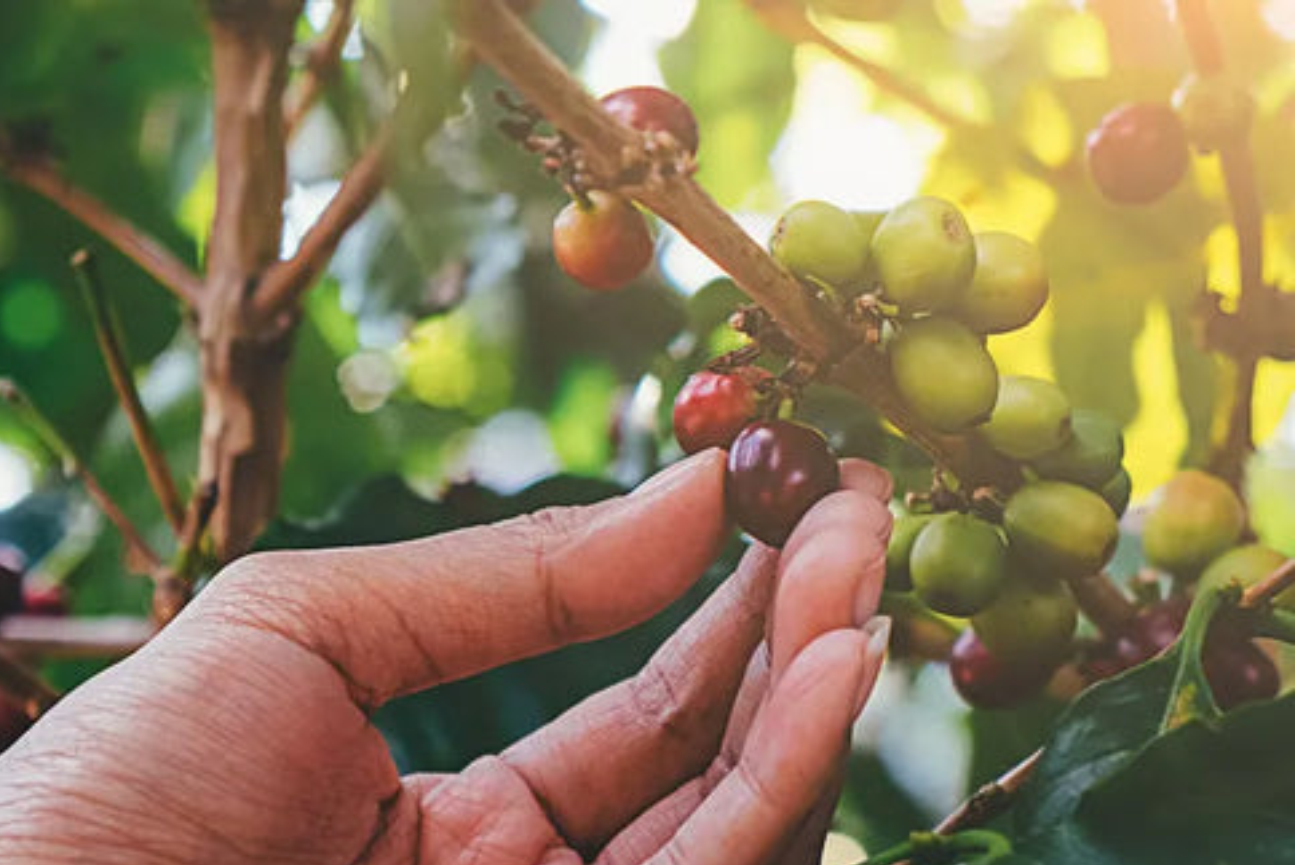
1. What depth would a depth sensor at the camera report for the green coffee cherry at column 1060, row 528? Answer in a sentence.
The green coffee cherry at column 1060, row 528 appears at a camera distance of 39.7 cm.
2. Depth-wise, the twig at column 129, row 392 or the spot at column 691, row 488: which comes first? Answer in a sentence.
Of the twig at column 129, row 392 and the spot at column 691, row 488, the camera is closer to the spot at column 691, row 488.
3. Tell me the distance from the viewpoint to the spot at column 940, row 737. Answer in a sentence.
Relative to the camera, the spot at column 940, row 737 sits at a depth of 54.7 cm.
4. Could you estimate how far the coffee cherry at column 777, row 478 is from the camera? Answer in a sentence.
The estimated depth of the coffee cherry at column 777, row 478 from the camera is 39.1 cm.
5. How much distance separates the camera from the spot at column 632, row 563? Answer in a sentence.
The distance from the camera to the spot at column 632, row 563 is 40.8 cm.
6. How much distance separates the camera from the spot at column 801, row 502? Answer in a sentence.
The distance between the lens and the spot at column 801, row 502 is 39.0 cm.
